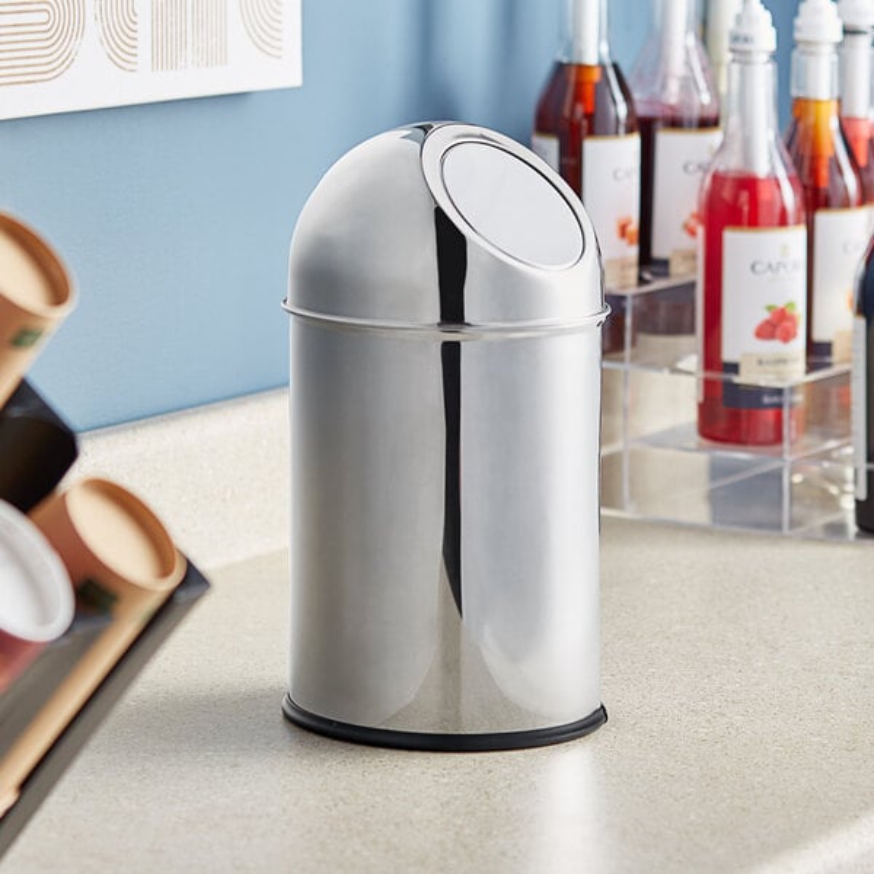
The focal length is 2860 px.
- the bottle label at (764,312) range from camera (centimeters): 212.6
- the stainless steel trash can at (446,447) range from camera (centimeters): 158.5
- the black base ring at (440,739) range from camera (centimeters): 162.6
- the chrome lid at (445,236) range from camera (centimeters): 156.1
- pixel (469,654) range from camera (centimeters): 160.5
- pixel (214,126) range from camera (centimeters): 199.2
